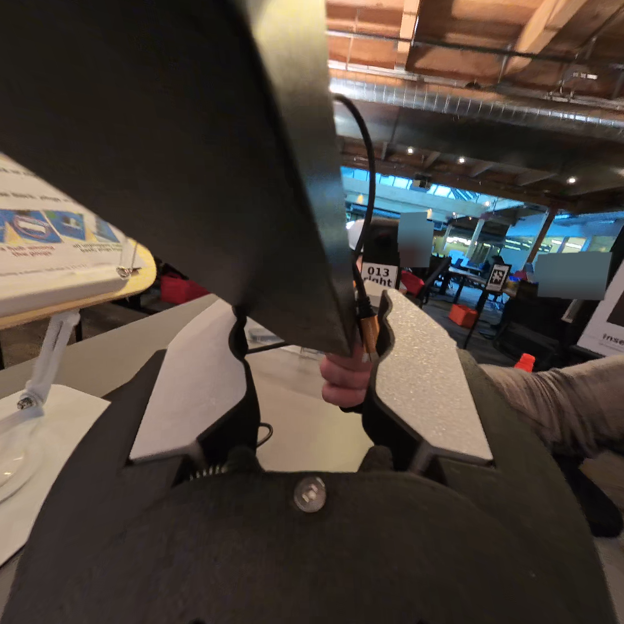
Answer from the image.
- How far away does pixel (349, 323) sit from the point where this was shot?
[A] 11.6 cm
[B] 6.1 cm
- [A]
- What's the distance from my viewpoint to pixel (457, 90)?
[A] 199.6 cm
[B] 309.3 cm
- [B]
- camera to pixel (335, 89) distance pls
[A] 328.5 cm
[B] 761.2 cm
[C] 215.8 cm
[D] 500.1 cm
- [A]
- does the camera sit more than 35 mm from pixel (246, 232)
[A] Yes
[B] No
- [A]
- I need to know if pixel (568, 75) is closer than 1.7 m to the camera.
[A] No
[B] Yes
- [A]
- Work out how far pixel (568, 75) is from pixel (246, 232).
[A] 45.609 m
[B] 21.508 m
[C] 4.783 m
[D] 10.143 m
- [C]
